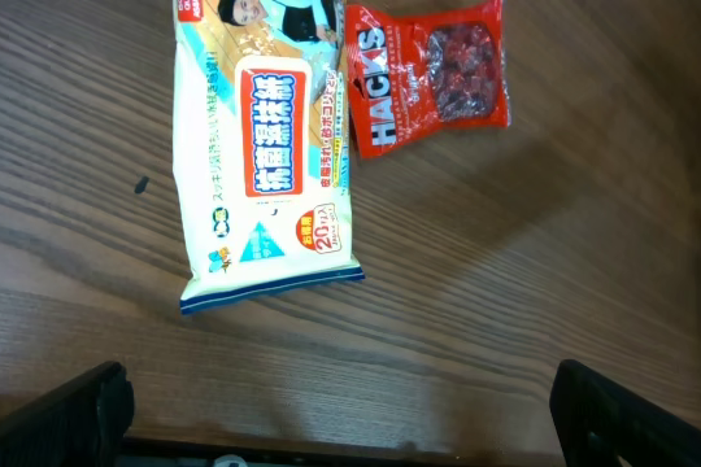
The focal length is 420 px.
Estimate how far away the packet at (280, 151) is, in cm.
29.1
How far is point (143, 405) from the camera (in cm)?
29.3
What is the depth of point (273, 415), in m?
0.337
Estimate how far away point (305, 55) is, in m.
0.266
